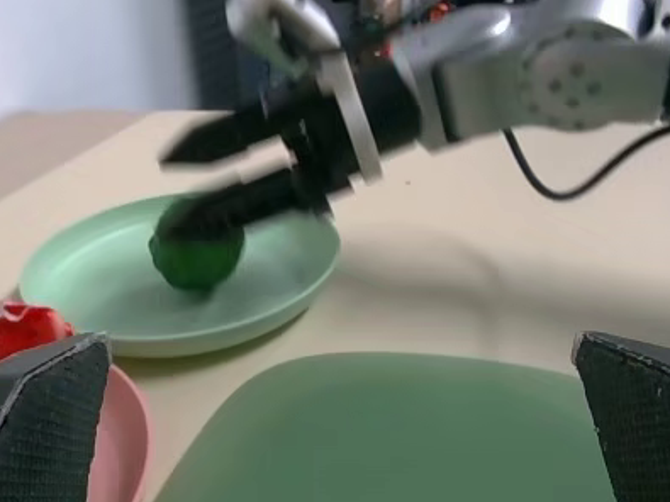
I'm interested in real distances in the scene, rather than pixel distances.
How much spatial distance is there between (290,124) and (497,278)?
0.15 m

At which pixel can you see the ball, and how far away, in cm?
(199,248), 37.5 cm

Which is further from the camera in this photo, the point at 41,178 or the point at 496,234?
the point at 41,178

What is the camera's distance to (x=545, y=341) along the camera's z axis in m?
0.34

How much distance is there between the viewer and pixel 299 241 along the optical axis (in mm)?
429

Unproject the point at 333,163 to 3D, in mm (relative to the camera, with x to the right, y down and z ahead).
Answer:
(-1, -43, 340)

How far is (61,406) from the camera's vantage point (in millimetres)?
80

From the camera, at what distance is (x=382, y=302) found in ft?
1.23

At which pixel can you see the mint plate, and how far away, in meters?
(89, 285), 0.411 meters

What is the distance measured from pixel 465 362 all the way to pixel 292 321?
0.10m

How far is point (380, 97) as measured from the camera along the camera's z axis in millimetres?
326

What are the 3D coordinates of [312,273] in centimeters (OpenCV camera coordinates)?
(-1.3, 1.4, 39.2)

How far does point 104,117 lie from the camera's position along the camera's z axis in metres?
0.81

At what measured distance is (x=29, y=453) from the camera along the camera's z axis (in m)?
0.07

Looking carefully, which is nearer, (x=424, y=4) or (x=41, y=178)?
(x=424, y=4)

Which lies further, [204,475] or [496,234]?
[496,234]

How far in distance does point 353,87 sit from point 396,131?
3.1 cm

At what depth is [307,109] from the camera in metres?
0.33

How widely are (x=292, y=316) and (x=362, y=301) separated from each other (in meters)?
0.04
